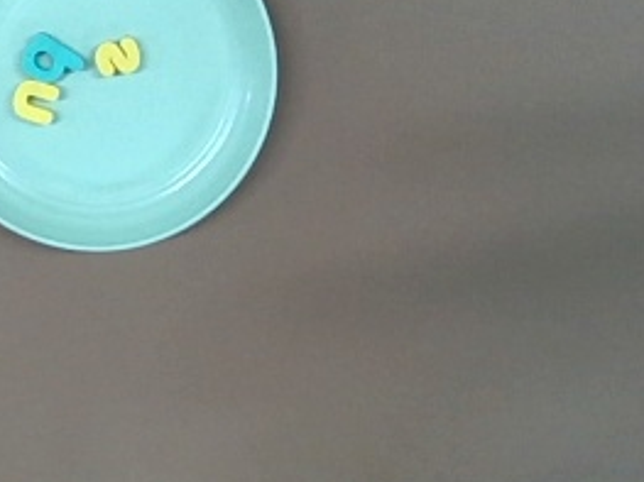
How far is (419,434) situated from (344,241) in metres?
0.14

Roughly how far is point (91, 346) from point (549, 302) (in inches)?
11.14

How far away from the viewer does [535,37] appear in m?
0.56

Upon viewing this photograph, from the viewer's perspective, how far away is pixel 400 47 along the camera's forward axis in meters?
0.55

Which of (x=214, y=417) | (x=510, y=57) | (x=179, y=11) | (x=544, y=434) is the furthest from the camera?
(x=544, y=434)

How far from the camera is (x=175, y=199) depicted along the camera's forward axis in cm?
54.3

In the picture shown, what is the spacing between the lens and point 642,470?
2.190ft

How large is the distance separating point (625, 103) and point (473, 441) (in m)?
0.23

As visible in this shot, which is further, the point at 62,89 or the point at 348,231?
the point at 348,231

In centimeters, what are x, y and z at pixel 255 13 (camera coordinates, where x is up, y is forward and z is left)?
(12.3, 51.1, 3.6)

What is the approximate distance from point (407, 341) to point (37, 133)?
0.854ft

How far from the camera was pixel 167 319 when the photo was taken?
57.8cm

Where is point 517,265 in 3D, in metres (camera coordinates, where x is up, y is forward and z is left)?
(-0.014, 0.606, -0.115)

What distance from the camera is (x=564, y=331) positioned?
2.052ft

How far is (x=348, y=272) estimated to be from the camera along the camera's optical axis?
1.932ft

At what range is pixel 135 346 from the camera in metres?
0.58

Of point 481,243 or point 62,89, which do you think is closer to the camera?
point 62,89

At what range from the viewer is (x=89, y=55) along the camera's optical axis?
20.29 inches

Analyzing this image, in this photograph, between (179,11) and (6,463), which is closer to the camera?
(179,11)

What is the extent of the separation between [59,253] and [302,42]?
0.19 m

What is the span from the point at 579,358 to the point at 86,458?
1.039 feet

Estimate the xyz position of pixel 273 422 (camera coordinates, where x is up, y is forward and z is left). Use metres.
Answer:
(-0.115, 0.611, 0.033)

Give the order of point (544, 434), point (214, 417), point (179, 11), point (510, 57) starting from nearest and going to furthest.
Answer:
point (179, 11) → point (510, 57) → point (214, 417) → point (544, 434)
